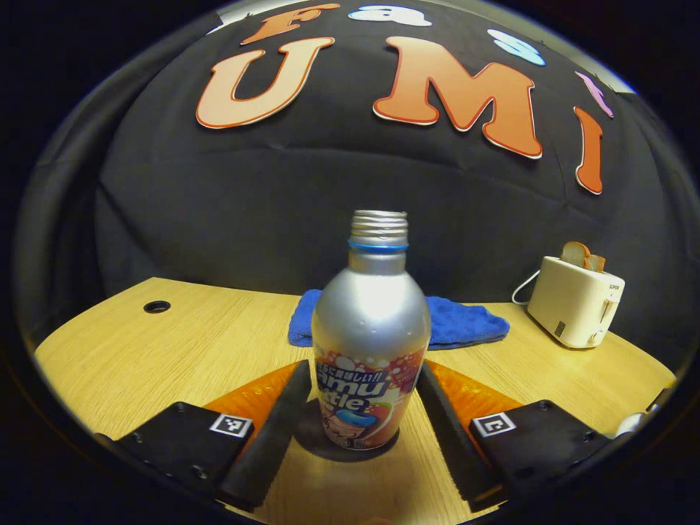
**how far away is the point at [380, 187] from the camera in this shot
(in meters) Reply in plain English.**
The point at [380, 187] has a depth from the camera of 0.38 meters.

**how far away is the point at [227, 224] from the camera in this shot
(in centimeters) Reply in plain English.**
In this image, the depth of the point at [227, 224] is roughly 40 centimeters.

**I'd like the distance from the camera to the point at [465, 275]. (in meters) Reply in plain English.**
The range from the camera to the point at [465, 275] is 0.44 meters.

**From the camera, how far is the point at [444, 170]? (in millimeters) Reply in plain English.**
The distance between the lens and the point at [444, 170] is 362 millimeters.

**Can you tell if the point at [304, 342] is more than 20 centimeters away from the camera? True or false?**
true

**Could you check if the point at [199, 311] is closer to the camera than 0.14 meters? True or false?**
false

